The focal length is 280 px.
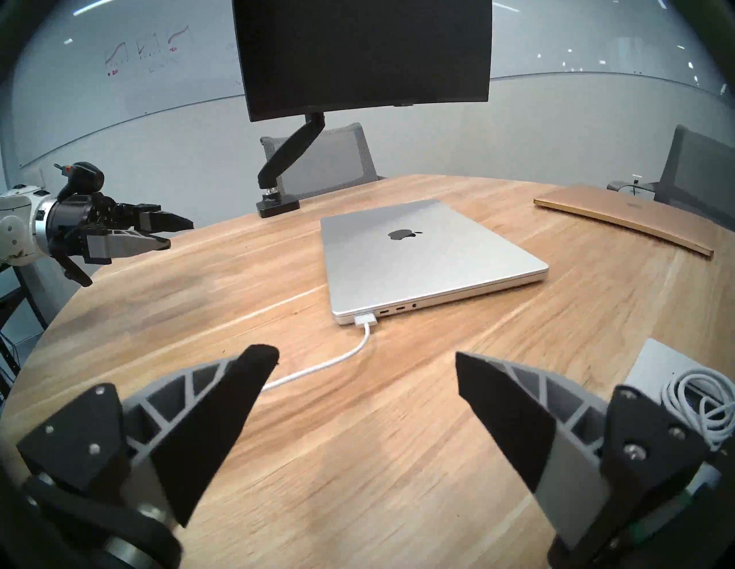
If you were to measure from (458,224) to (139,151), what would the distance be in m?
1.836

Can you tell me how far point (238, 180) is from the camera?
1.735m

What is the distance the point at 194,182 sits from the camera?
5.240 feet

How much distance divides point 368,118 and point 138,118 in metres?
1.521

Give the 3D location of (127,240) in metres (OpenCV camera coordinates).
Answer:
(-0.245, -0.040, 0.257)

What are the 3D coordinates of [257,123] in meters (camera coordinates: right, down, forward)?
(-0.674, -0.986, 1.673)

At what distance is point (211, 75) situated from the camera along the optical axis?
4.737 feet

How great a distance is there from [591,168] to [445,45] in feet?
5.843

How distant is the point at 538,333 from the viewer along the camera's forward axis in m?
0.209

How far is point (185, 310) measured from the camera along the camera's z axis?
1.036 ft

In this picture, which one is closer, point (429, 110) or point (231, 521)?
point (231, 521)

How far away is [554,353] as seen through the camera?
0.190m

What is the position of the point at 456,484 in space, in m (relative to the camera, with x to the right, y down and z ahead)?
(0.047, 0.104, 0.127)

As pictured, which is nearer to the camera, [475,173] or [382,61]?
[382,61]

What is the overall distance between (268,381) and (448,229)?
29.8 cm

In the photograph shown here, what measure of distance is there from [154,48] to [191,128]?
53.0 cm

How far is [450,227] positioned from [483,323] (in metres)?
0.191

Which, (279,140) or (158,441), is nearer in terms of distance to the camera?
(158,441)

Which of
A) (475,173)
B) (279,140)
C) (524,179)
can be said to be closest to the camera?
(279,140)

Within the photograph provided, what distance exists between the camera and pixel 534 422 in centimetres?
6.5

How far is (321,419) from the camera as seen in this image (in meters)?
0.172

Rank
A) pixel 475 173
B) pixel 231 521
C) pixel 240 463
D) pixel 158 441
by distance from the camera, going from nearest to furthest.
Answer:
pixel 158 441 < pixel 231 521 < pixel 240 463 < pixel 475 173

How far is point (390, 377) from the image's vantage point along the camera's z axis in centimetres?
19.5
